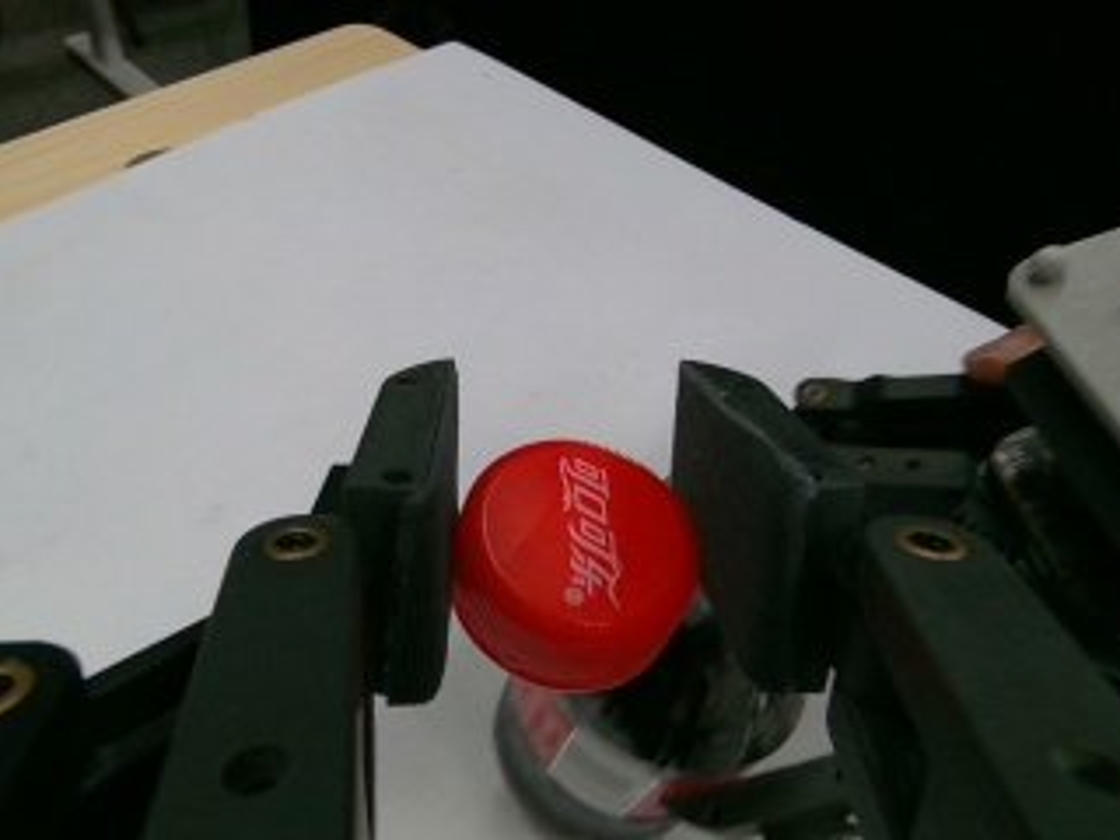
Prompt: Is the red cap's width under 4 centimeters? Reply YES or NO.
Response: YES

